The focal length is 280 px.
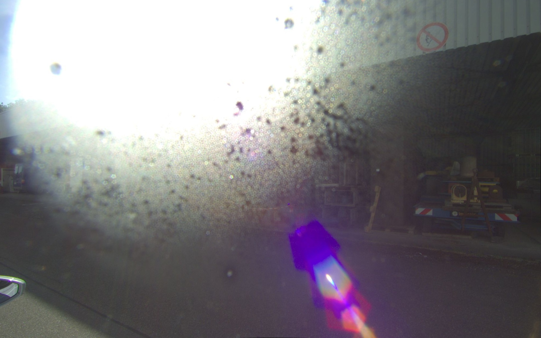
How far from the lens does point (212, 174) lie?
19.8 meters

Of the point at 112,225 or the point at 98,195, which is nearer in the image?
the point at 112,225

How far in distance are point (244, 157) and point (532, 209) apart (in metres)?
20.5

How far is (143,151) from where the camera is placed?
15.4m

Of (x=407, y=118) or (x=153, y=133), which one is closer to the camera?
(x=407, y=118)

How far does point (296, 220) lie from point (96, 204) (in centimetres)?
974

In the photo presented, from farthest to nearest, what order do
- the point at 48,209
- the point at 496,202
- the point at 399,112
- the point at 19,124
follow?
the point at 19,124
the point at 399,112
the point at 48,209
the point at 496,202

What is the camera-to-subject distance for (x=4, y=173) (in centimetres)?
2263

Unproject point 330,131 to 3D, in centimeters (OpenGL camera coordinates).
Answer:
(348, 243, -1626)

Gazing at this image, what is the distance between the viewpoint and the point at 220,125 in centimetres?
1900

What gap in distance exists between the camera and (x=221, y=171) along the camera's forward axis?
20580mm

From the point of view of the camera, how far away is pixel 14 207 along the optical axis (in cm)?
1232

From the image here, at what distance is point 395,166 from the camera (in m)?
7.09

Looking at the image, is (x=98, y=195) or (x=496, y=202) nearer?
(x=496, y=202)

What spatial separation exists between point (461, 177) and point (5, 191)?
29997 mm

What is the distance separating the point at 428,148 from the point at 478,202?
13.3m

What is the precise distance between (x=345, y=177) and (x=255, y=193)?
7.45m

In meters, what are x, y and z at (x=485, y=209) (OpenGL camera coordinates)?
(4.34, -0.69, -5.61)

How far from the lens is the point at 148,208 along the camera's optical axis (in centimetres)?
1054

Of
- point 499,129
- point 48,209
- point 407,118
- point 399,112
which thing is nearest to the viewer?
point 48,209

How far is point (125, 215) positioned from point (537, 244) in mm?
11801

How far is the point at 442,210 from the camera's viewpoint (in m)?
6.40

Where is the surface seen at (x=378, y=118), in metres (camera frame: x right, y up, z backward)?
(5.99, 2.99, -15.43)
